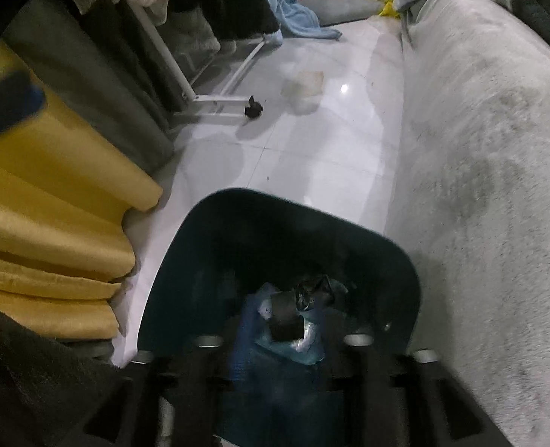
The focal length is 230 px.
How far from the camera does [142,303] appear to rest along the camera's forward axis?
506 millimetres

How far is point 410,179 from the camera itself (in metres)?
0.267

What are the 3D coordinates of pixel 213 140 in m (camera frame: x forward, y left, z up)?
(0.607, 0.175, 0.236)

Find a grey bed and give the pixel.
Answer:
(491, 171)

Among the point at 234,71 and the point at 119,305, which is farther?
the point at 234,71

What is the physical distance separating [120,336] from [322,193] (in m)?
0.670

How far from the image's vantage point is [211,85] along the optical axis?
699 millimetres

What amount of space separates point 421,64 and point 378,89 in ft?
0.922

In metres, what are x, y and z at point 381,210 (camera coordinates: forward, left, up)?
(0.459, -0.228, 0.030)

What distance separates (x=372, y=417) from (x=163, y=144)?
672 millimetres

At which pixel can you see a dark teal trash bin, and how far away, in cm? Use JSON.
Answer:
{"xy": [193, 269], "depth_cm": 22.9}

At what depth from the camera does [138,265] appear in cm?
53.8

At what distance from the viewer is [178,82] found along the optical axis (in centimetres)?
51.7

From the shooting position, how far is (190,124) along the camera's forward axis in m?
0.650

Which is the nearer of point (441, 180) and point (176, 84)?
point (441, 180)

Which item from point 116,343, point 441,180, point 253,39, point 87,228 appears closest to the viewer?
point 441,180

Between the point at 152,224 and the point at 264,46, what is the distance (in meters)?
0.790

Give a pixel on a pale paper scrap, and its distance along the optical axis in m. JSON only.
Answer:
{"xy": [306, 84], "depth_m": 0.619}

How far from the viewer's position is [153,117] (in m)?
0.563

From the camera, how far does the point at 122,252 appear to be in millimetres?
496
